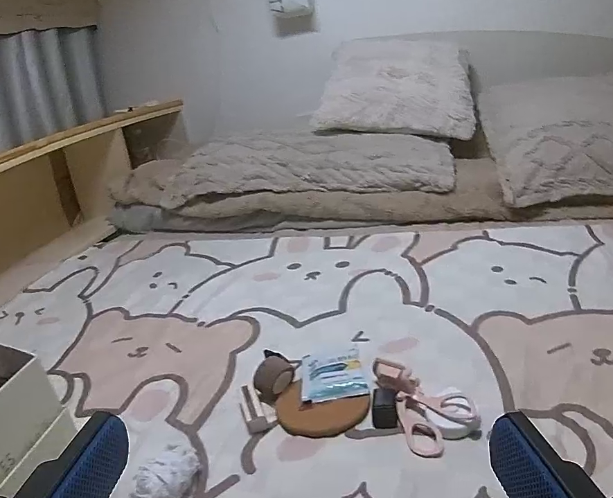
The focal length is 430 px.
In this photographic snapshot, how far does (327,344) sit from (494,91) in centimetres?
84.6

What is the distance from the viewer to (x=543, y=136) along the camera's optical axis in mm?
792

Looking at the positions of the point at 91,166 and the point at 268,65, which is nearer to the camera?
the point at 91,166

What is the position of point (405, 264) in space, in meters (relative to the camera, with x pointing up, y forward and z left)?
(-0.024, 0.671, -0.158)

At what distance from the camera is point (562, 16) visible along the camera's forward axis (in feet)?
3.071

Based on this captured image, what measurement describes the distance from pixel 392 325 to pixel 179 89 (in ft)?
3.899

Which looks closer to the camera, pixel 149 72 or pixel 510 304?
pixel 510 304

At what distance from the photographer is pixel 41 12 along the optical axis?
1.041 m

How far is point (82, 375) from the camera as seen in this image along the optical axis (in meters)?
0.522

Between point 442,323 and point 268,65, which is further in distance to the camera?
point 268,65

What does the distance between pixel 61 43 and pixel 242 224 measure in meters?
0.981

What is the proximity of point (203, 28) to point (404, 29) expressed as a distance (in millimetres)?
635

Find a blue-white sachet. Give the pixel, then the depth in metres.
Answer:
(334,379), 0.425 metres

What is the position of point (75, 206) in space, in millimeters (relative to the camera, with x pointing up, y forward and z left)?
(151, 1215, 731)

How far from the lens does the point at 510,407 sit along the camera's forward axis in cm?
35.4

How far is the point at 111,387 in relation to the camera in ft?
1.621

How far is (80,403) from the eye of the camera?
463 mm

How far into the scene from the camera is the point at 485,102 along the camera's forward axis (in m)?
0.986
